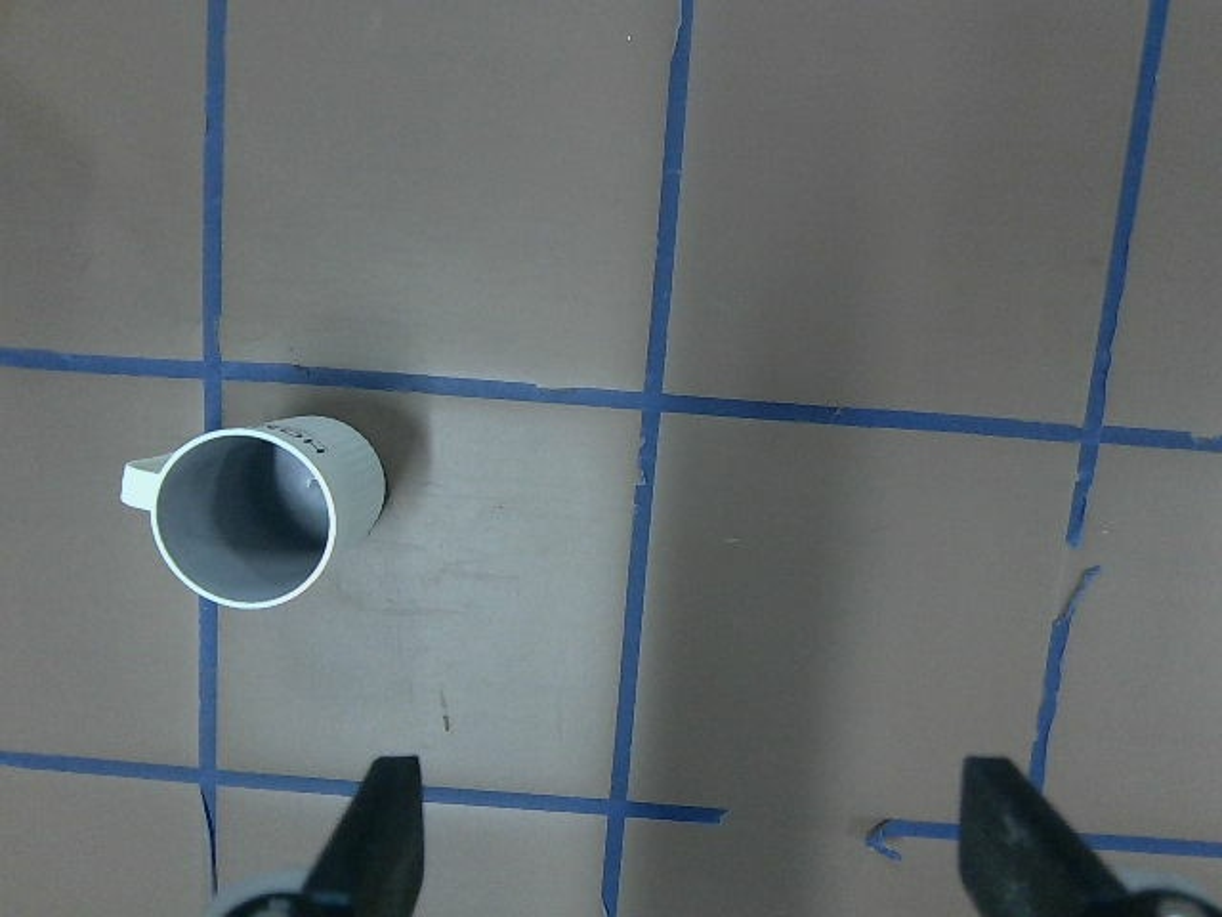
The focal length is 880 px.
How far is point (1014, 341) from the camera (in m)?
0.47
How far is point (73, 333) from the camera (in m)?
0.48
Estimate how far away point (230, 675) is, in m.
0.51
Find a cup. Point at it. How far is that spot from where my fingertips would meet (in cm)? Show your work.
Where the fingertips would meet: pixel (684, 778), depth ≈ 16.0 cm
Cup: pixel (252, 507), depth ≈ 47.9 cm
Ahead = object depth - fingertip depth = 47.9 - 16.0 = 31.9 cm
Right of the fingertips ≈ -21.1 cm
Down from the fingertips ≈ -3.1 cm
Straight-line distance = √(ahead² + right² + down²) = √(31.9² + (-21.1)² + (-3.1)²) = 38.4 cm
